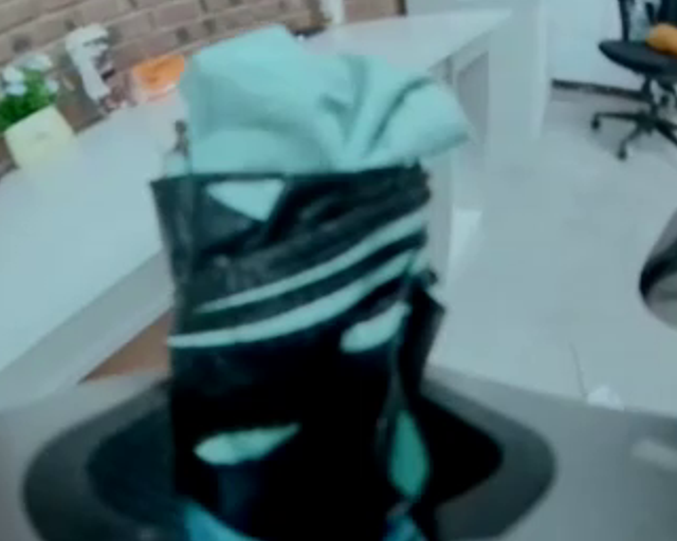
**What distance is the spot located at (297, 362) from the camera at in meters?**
0.074 m

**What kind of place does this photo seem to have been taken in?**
It looks like an indoor office-like room with a brick-patterned wall, long white counters and a pale floor.

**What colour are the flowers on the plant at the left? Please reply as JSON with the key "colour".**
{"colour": "white"}

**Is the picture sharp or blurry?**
The picture is rather blurry, with soft edges and little fine detail.

